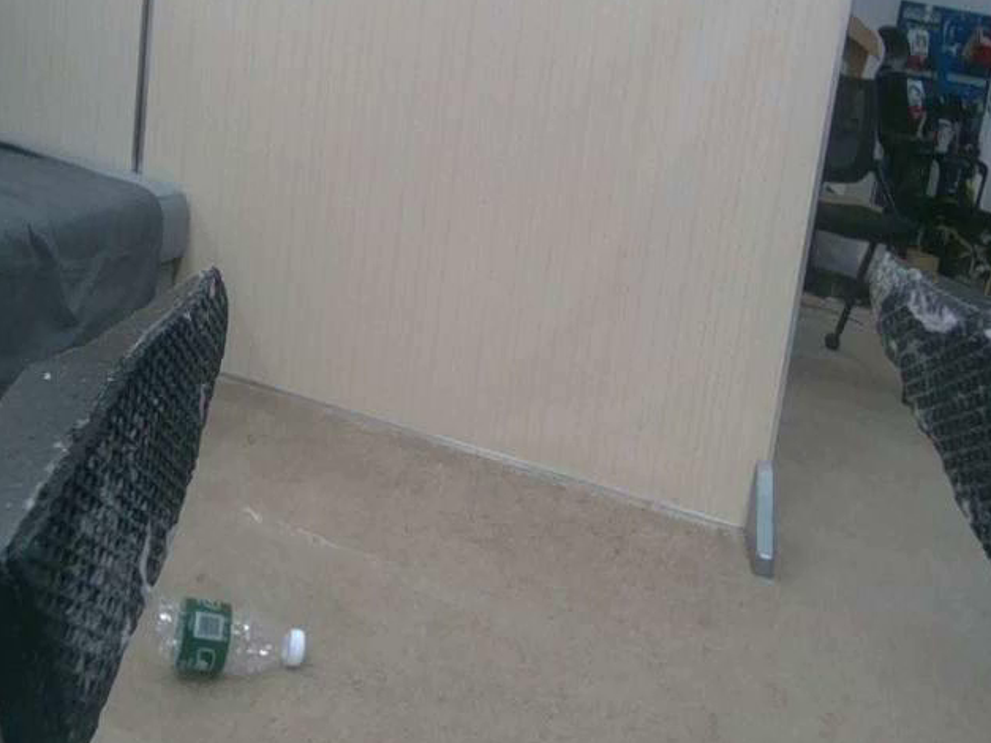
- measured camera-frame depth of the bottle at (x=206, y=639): 78.4 cm.
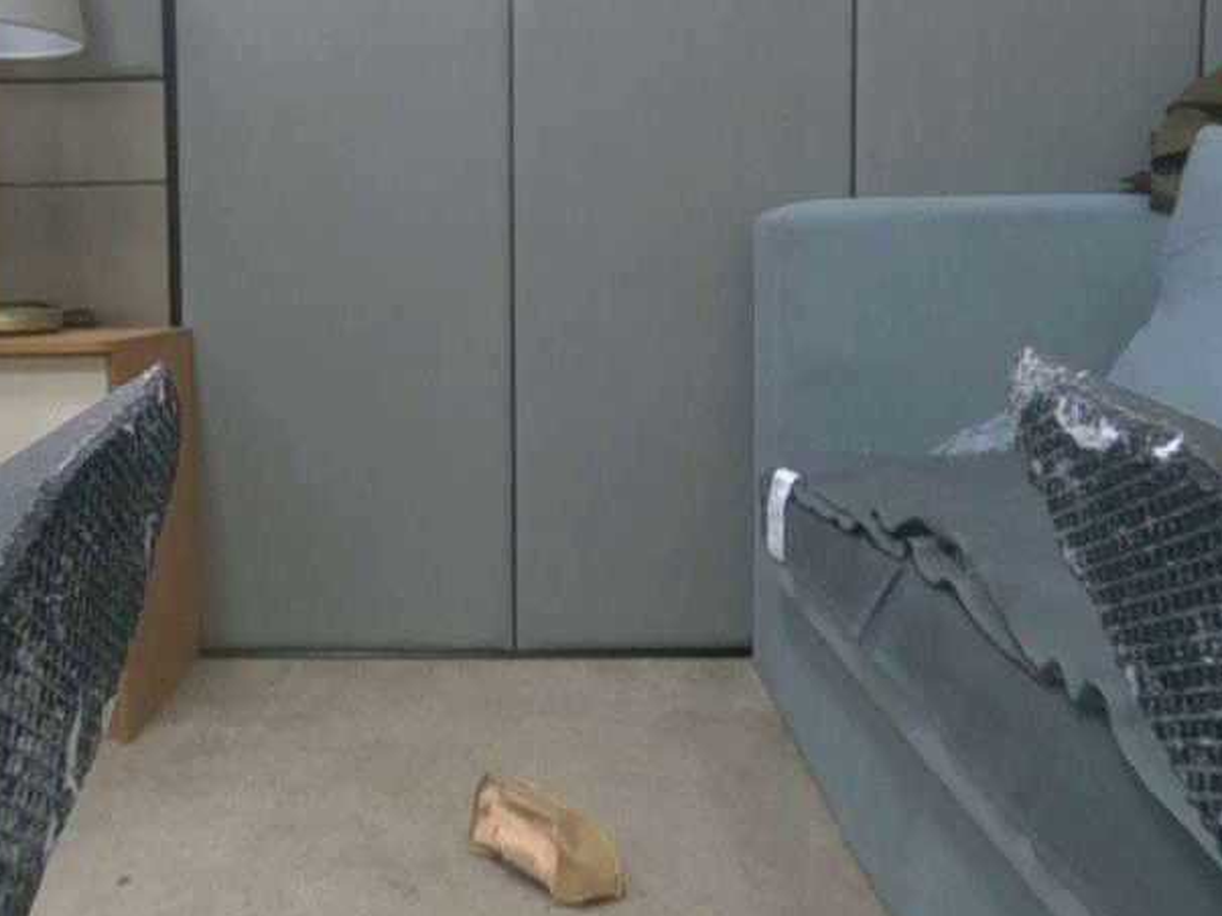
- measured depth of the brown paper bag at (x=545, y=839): 96.2 cm.
